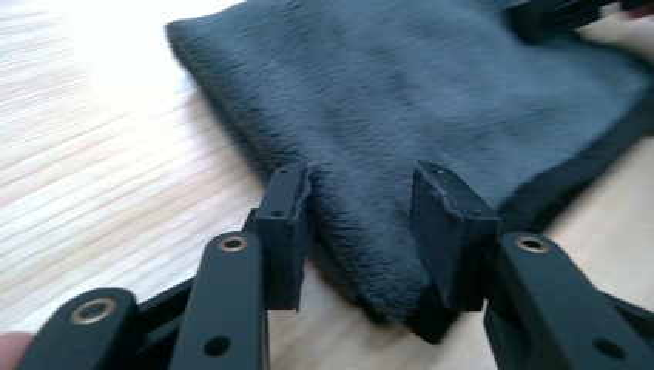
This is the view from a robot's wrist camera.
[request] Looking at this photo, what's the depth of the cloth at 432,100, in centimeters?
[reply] Approximately 14.5 cm.
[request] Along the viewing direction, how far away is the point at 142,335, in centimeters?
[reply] Roughly 6.1 cm from the viewpoint.
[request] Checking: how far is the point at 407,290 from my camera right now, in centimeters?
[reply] I'd estimate 8.9 cm.
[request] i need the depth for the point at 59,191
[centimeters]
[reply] Depth: 11.7 cm.
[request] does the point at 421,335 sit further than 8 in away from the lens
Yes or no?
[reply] no
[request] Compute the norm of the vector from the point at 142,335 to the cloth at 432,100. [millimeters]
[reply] roughly 132 mm
